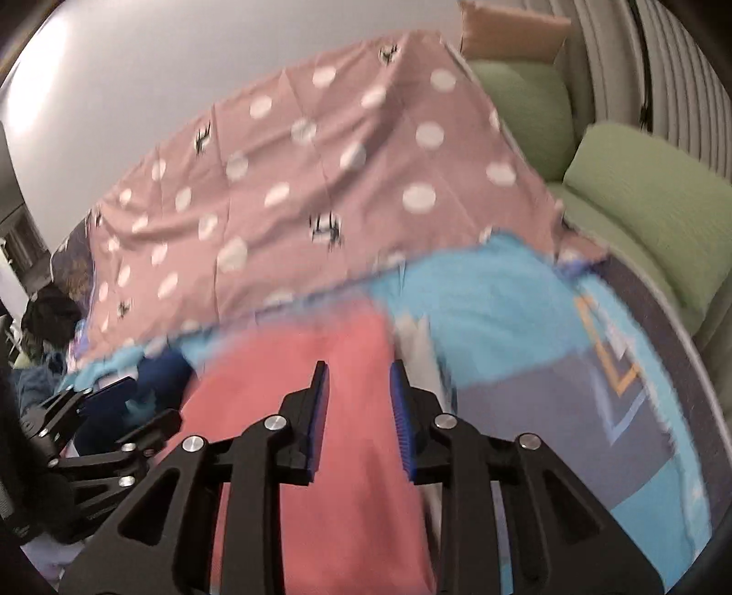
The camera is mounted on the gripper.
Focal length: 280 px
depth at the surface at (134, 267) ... 67.5 cm
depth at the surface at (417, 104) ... 58.0 cm
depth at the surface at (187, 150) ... 66.8 cm
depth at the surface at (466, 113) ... 56.7 cm
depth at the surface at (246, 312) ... 47.7 cm
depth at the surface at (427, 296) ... 37.2 cm
